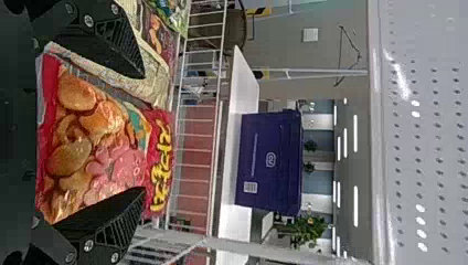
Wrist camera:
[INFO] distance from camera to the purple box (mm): 1199
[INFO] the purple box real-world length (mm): 491
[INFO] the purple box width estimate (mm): 329
